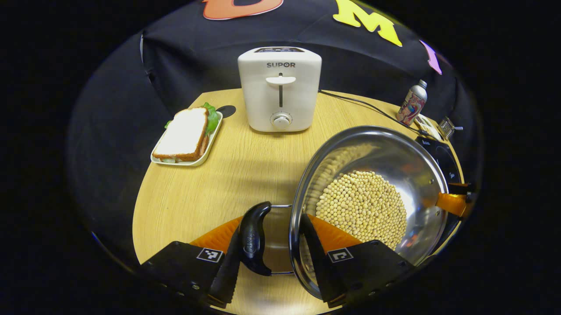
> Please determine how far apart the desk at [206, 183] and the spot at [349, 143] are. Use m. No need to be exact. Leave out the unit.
0.21
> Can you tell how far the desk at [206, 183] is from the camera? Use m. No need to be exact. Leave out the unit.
0.19
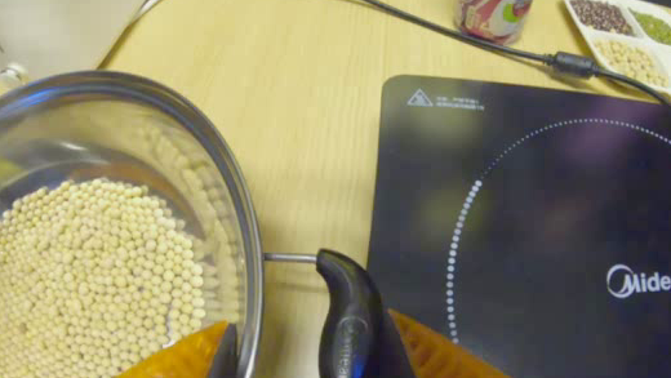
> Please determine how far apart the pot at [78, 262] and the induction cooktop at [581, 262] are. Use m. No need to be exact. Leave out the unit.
0.27
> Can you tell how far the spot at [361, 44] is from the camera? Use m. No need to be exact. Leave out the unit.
0.33
